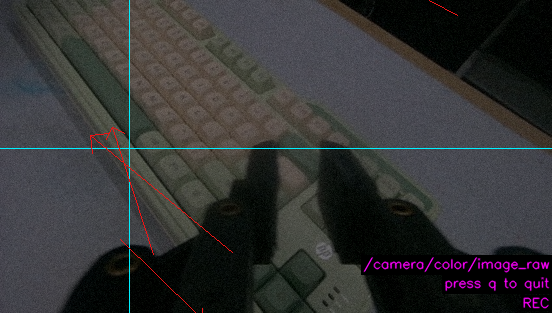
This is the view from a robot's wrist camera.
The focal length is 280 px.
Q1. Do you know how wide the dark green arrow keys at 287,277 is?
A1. 2.0 cm

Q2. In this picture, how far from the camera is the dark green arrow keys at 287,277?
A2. 15.0 cm

